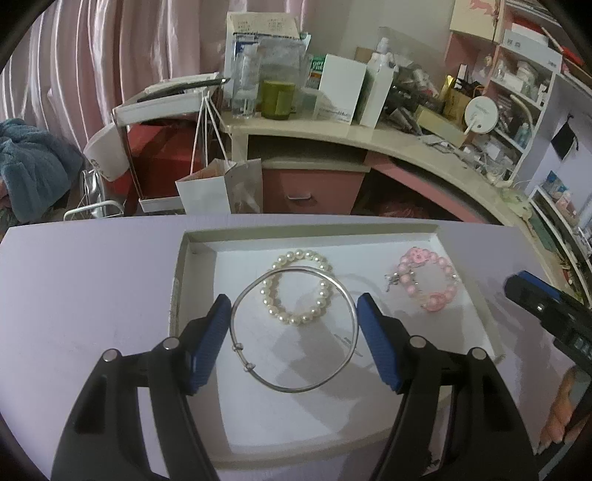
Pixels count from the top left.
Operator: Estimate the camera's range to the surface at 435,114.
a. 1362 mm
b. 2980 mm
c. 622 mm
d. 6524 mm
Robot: c
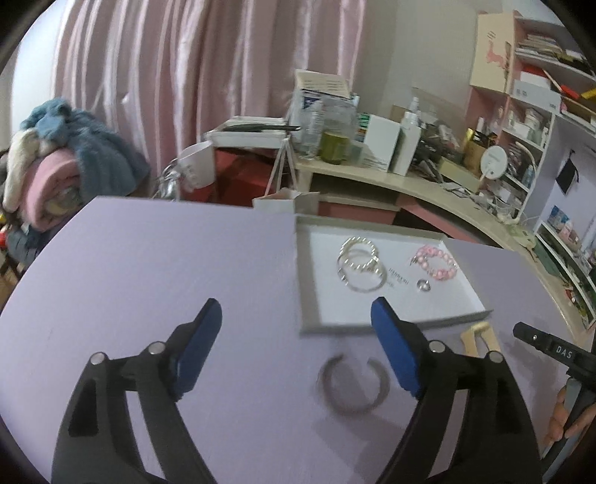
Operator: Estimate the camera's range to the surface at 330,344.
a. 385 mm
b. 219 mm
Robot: b
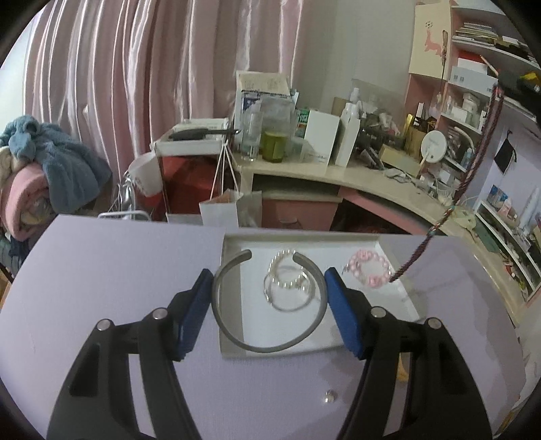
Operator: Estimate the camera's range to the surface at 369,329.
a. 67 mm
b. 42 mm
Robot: a
